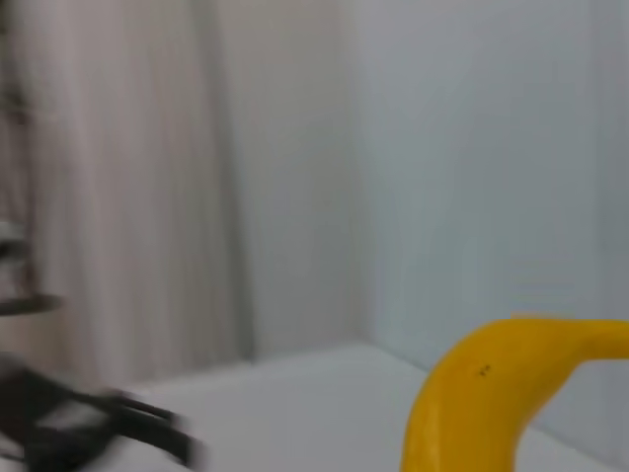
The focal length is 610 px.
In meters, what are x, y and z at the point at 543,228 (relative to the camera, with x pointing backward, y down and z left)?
(-0.586, -0.007, -0.218)

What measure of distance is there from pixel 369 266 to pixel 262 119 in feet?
1.30

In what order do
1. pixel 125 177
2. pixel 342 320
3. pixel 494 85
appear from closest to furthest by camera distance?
pixel 494 85 < pixel 342 320 < pixel 125 177

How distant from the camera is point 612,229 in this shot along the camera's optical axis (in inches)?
20.31

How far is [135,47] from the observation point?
1.29 metres

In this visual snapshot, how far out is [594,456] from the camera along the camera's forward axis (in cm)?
55.5

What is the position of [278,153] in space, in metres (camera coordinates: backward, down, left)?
(-1.146, -0.154, 0.068)

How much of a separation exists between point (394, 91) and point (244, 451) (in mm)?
485

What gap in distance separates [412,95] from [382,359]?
0.36 metres

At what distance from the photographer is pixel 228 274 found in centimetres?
140.5

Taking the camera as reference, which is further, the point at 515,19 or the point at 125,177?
the point at 125,177

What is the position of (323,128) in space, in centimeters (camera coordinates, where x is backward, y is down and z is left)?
(-104.0, -18.3, -1.5)

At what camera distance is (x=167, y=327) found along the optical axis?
1493 mm

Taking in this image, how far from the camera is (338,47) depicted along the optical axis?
3.230 feet

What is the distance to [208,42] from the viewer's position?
48.39 inches

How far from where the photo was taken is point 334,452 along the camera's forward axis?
0.58m

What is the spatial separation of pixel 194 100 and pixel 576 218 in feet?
3.04

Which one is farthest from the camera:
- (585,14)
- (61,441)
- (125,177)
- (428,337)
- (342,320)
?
(125,177)

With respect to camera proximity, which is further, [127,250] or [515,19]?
[127,250]

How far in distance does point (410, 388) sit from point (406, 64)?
403 mm

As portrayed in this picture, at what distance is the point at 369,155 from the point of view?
35.22 inches

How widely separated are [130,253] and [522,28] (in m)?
1.11
